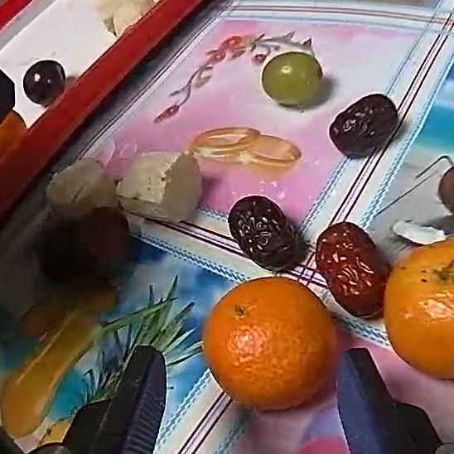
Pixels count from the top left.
If a zoomed-in crop is centered on the green fruit seen at <294, 76> and I want it on the mandarin seen at <450, 297> instead, which way do I slide the crop, left or right? right
To bring the green fruit seen at <294, 76> toward the mandarin seen at <450, 297>, should the gripper drag it leftward in the image? no
Viewing this photo on a small screen that starts at the top and scrolls down, which of the green fruit seen at <294, 76> or the small orange seen at <271, 338> comes into view last? the small orange
